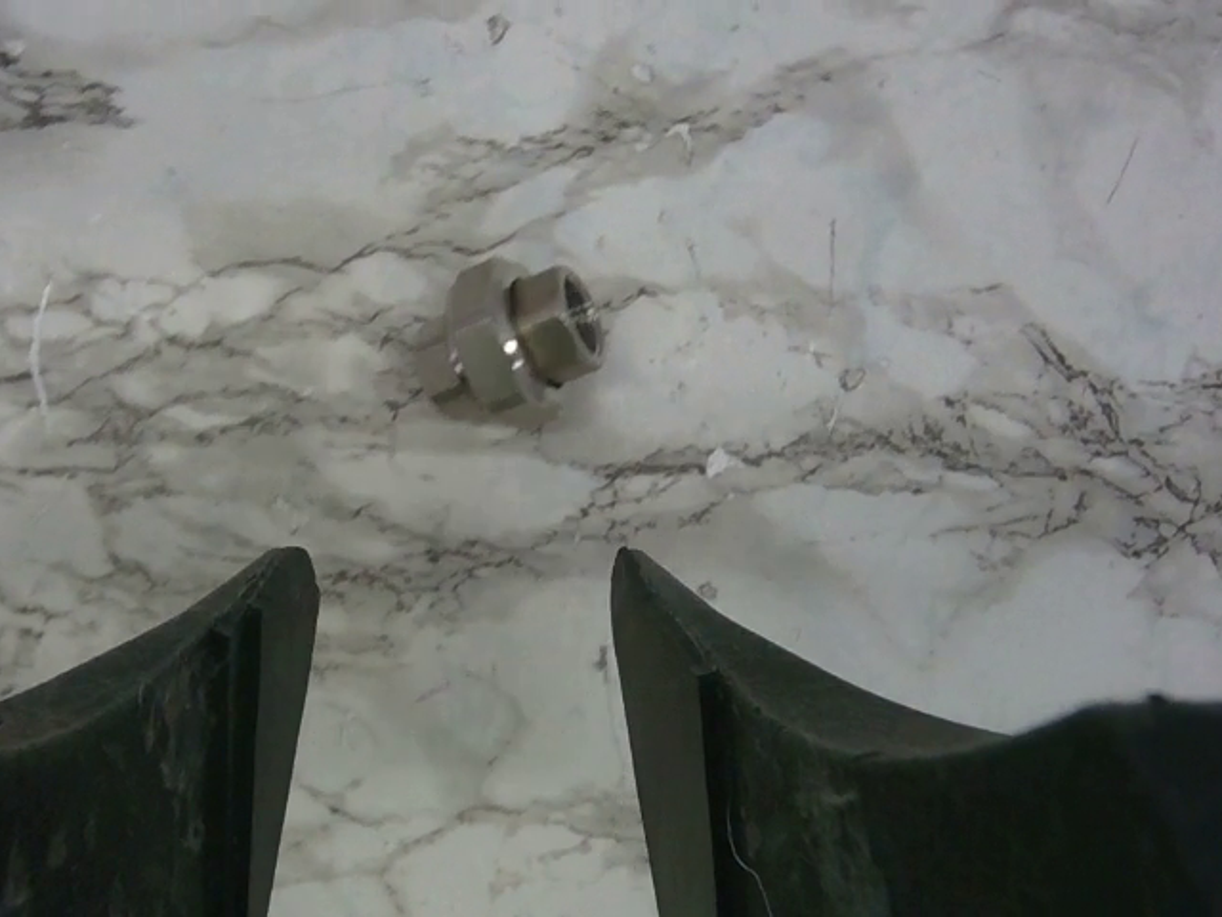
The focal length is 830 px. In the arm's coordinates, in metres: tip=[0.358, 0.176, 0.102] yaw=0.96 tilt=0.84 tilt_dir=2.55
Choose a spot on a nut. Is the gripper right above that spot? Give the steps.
Nut: at (524, 335)
Going straight down, the gripper lands at: (478, 519)
Error right in the image ≈ 0.012 m
Error up in the image ≈ 0.047 m
Image right, in the arm's axes = (cos(yaw), sin(yaw)) = (cos(0.96), sin(0.96)) = (0.574, 0.819)
Image up, in the arm's axes = (-sin(yaw), cos(yaw)) = (-0.819, 0.574)
Move = error right × image right + error up × image up = 0.012 × (0.574, 0.819) + 0.047 × (-0.819, 0.574) = (-0.032, 0.037) m
Goal = tip + move = (0.358, 0.176) + (-0.032, 0.037) = (0.326, 0.213) m
Length of the move = √((-0.032)² + 0.037²) = 0.049 m
Lined up (within 0.02 m)? 0.049 ≥ 0.02, so no
